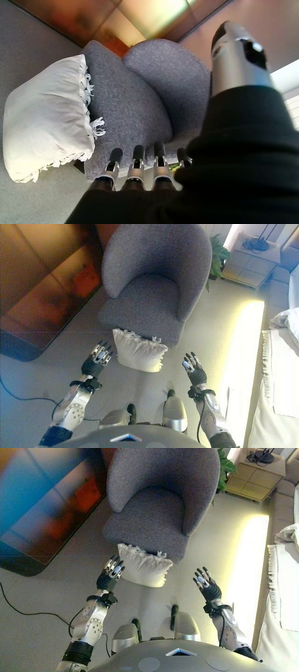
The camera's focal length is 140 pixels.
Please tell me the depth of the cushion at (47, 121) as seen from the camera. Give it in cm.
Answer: 43.2 cm.
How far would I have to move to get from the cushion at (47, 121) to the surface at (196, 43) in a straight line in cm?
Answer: 134.1 cm.
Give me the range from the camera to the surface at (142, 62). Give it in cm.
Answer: 85.3 cm.
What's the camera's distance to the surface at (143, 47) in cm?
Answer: 80.7 cm.
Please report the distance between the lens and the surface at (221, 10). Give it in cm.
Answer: 122.7 cm.
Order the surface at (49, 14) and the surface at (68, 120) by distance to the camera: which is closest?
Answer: The surface at (68, 120).
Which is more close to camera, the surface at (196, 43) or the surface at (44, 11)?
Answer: The surface at (44, 11).
